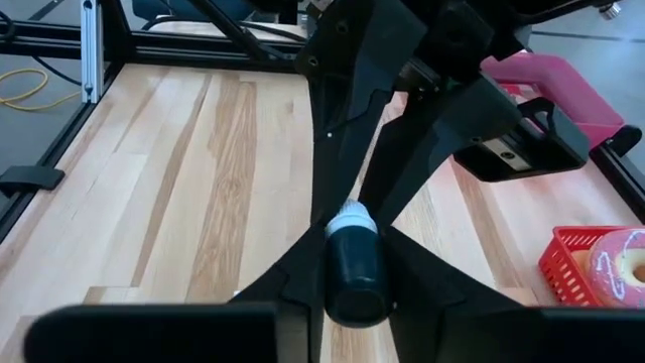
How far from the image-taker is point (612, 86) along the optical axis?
2.47 meters

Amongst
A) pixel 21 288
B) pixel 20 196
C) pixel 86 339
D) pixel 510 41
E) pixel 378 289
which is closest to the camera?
pixel 86 339

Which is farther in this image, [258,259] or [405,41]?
[258,259]

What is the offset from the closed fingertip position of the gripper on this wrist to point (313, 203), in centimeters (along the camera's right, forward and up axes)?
(-1.4, 0.9, 1.2)

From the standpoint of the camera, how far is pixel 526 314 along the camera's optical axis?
0.128 ft

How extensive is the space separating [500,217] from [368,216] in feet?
1.17

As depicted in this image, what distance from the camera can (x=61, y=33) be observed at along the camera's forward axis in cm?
54.2

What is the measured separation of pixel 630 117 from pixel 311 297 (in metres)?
3.02

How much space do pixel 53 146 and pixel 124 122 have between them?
84mm

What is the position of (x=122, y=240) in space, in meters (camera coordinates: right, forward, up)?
(-0.205, 0.332, -0.058)

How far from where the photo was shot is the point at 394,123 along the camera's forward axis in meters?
0.15

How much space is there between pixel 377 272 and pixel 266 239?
0.28 metres

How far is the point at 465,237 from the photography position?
14.74 inches

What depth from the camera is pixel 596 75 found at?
8.439 ft

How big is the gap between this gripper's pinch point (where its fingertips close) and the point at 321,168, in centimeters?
2.8

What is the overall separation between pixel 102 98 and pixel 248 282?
14.59 inches

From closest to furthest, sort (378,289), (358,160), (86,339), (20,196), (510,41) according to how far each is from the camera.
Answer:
(86,339) → (378,289) → (358,160) → (510,41) → (20,196)

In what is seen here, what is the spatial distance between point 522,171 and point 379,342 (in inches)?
7.87

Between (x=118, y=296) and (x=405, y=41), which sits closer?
(x=405, y=41)

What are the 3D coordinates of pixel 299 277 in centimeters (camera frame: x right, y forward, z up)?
(-0.5, 6.9, -2.0)

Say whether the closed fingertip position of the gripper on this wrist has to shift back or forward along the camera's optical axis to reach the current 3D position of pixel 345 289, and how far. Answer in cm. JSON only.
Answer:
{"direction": "back", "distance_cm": 3.0}

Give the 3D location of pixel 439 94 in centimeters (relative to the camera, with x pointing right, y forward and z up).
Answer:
(5.0, 13.8, 3.8)

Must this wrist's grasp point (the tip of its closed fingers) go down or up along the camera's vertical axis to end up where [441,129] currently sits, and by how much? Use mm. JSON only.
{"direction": "up", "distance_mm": 40}

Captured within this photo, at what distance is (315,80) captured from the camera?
146 mm

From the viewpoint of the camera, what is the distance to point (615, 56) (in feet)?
9.26

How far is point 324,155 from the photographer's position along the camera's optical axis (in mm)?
121
